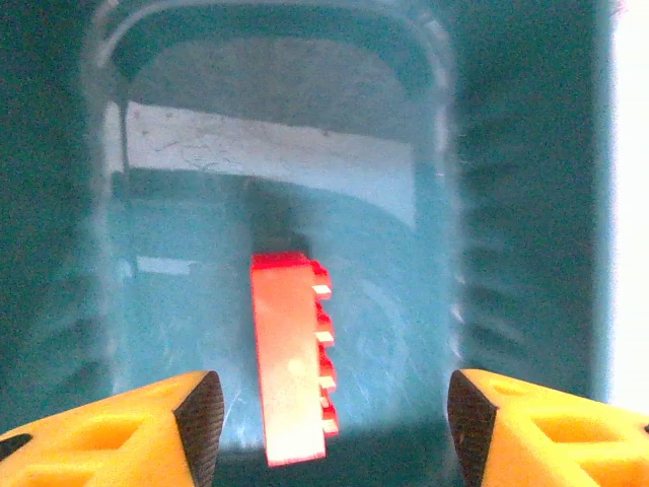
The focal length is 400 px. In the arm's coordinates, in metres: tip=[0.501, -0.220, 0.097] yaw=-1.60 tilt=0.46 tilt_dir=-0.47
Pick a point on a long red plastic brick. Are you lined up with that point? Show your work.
Long red plastic brick: at (292, 355)
Where the gripper would land: (315, 351)
Offset right in the image ≈ -0.007 m
Offset up in the image ≈ -0.001 m
Image right, in the arm's axes = (cos(yaw), sin(yaw)) = (cos(-1.60), sin(-1.60)) = (-0.029, -1.000)
Image up, in the arm's axes = (-sin(yaw), cos(yaw)) = (1.000, -0.029)
Move = offset right × image right + offset up × image up = -0.007 × (-0.029, -1.000) + (-0.001) × (1.000, -0.029) = (-0.001, 0.007) m
Target = tip + move = (0.501, -0.220) + (-0.001, 0.007) = (0.500, -0.213) m
Length of the move = √((-0.001)² + 0.007²) = 0.007 m
Lined up (within 0.02 m)? 0.007 < 0.02, so yes
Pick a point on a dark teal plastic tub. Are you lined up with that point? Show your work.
Dark teal plastic tub: at (507, 254)
Where the gripper would land: (315, 351)
Offset right in the image ≈ 0.068 m
Offset up in the image ≈ 0.027 m
Image right, in the arm's axes = (cos(yaw), sin(yaw)) = (cos(-1.60), sin(-1.60)) = (-0.029, -1.000)
Image up, in the arm's axes = (-sin(yaw), cos(yaw)) = (1.000, -0.029)
Move = offset right × image right + offset up × image up = 0.068 × (-0.029, -1.000) + 0.027 × (1.000, -0.029) = (0.025, -0.069) m
Target = tip + move = (0.501, -0.220) + (0.025, -0.069) = (0.526, -0.289) m
Length of the move = √(0.025² + (-0.069)²) = 0.073 m
Lined up (within 0.02 m)? 0.073 ≥ 0.02, so no
